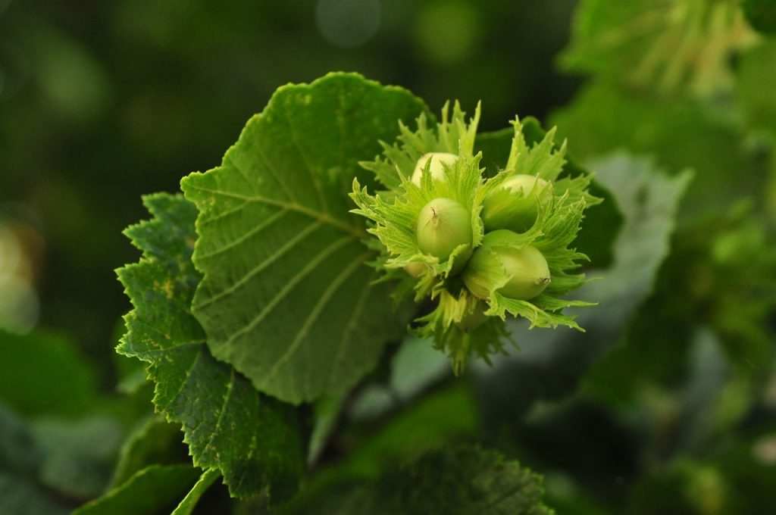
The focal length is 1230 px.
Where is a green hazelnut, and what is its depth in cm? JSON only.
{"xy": [506, 267], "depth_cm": 23.7}
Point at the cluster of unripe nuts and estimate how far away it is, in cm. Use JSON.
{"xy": [496, 238], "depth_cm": 24.2}
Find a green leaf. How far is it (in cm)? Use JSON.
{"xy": [295, 238], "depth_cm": 28.2}
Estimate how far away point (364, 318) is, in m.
0.290
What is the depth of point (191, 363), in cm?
25.9
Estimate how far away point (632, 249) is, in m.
0.330
